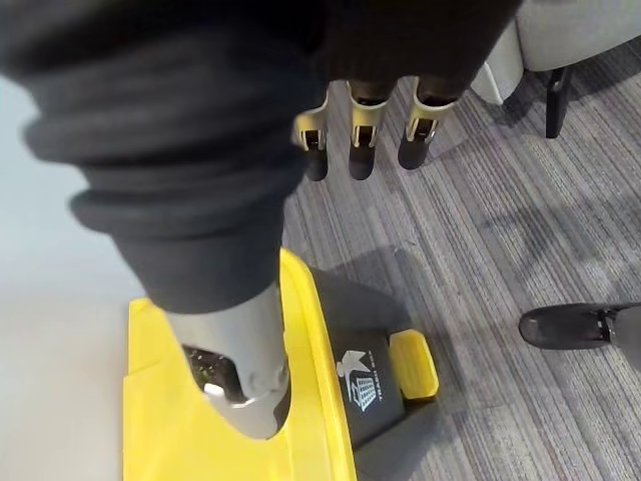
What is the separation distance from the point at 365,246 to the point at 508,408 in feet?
1.370

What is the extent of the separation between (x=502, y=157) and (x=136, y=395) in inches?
29.76

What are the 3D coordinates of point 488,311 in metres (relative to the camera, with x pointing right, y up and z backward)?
(0.326, -0.111, -0.562)

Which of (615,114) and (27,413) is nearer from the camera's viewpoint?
(27,413)

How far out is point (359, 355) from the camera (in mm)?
386

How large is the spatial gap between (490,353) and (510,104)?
500 millimetres

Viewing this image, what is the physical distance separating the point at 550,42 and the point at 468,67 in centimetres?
36.8

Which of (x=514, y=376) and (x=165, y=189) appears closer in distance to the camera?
(x=165, y=189)

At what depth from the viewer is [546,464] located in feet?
1.531

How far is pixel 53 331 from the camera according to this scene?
0.417m

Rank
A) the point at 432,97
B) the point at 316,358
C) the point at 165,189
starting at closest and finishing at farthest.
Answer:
the point at 165,189 < the point at 432,97 < the point at 316,358

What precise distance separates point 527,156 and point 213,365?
0.709 m

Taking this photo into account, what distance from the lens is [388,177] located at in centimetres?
75.0

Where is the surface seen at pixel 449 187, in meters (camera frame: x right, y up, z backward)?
(0.296, 0.138, -0.657)

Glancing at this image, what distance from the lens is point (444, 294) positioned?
2.011ft

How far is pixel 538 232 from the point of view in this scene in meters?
0.547

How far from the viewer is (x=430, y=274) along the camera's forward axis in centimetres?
63.9

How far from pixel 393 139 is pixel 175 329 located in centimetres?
79.8

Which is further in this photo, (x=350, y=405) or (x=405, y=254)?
(x=405, y=254)

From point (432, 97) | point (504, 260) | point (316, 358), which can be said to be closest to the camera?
point (432, 97)

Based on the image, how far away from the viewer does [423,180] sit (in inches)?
27.29

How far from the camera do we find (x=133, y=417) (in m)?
0.401

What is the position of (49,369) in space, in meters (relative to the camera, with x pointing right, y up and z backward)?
(-0.346, -0.155, -0.394)
